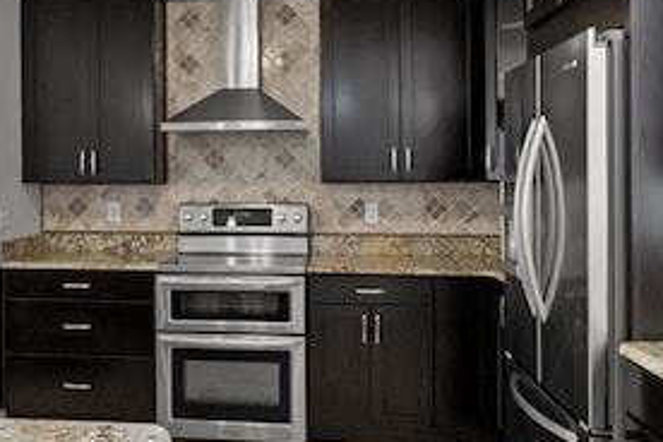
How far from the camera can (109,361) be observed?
3754 mm

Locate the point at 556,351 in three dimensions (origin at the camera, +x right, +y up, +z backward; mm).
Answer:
(667, -398, -2381)

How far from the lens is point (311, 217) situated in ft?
14.5

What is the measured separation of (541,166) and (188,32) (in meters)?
2.68

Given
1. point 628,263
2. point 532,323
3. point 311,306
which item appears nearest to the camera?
point 628,263

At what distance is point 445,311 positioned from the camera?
375 centimetres

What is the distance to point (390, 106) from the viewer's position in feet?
13.5

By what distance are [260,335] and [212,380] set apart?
1.13 ft

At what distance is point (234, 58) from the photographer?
4251mm

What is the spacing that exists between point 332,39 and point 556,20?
1.61 metres

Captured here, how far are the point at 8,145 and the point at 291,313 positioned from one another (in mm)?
1833

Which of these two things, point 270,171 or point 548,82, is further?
point 270,171

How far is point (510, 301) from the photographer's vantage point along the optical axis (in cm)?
295

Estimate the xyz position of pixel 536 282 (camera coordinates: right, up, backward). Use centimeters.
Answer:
(63, -19, -246)

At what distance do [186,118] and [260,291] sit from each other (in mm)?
1054

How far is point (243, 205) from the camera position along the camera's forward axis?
14.2 ft

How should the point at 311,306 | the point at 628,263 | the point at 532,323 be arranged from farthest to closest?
1. the point at 311,306
2. the point at 532,323
3. the point at 628,263

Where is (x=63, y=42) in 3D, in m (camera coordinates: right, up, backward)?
(-1.55, 1.03, -4.04)

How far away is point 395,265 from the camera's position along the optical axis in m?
3.94

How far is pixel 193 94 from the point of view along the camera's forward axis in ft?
14.5

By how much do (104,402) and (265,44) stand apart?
2261 millimetres

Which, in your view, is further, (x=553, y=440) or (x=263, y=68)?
(x=263, y=68)
